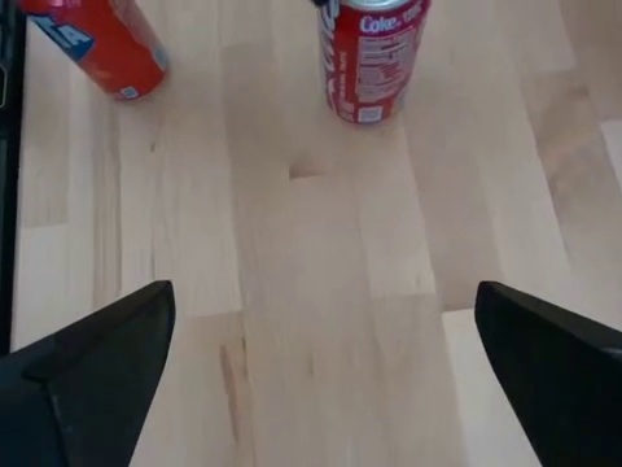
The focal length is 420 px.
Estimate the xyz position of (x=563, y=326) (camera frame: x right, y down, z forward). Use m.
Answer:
(0.048, 0.018, 0.082)

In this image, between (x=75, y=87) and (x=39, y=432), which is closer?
(x=39, y=432)

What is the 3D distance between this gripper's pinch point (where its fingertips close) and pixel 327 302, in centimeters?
20.0

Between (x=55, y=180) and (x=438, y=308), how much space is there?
0.326 metres

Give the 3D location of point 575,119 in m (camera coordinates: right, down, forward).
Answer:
(0.200, -0.086, 0.326)

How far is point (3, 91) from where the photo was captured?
0.351 meters

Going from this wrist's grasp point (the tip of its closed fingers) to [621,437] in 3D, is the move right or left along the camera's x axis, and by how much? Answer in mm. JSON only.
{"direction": "right", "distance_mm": 46}

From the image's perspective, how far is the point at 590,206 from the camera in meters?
0.310

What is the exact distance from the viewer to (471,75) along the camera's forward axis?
0.341 meters

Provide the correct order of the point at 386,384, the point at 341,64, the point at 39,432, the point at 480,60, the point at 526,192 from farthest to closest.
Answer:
the point at 480,60
the point at 526,192
the point at 386,384
the point at 341,64
the point at 39,432

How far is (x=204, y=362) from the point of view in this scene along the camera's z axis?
30.4cm

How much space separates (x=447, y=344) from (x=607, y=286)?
116mm

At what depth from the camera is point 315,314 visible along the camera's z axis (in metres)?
0.306

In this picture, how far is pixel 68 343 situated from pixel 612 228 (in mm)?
348

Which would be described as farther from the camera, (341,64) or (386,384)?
(386,384)

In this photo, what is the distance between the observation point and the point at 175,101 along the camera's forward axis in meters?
0.355

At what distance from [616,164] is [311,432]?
0.291 m

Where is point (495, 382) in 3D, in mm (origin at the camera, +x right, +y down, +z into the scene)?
(124, 100, 288)

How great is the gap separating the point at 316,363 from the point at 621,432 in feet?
0.786

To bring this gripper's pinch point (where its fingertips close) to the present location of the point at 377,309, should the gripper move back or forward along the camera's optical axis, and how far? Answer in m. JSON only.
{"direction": "forward", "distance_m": 0.194}

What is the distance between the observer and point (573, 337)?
79 millimetres

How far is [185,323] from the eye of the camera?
311 millimetres

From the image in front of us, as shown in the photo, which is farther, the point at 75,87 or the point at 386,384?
the point at 75,87

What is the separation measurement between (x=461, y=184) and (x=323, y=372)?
17.1cm

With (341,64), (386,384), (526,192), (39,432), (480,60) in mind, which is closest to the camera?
(39,432)

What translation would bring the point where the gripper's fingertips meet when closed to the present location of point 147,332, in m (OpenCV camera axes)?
(-0.039, 0.002, -0.023)

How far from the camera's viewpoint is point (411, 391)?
290 mm
